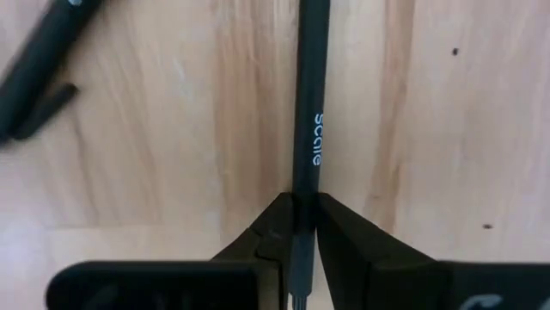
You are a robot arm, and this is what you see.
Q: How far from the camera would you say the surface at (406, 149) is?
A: about 4.1 in
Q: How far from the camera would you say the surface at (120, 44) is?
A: about 3.4 in
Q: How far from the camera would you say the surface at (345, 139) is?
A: about 3.9 in
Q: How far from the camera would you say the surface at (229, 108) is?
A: about 3.8 in
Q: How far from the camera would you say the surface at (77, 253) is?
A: about 4.3 in
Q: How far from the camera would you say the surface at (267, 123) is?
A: about 3.9 in
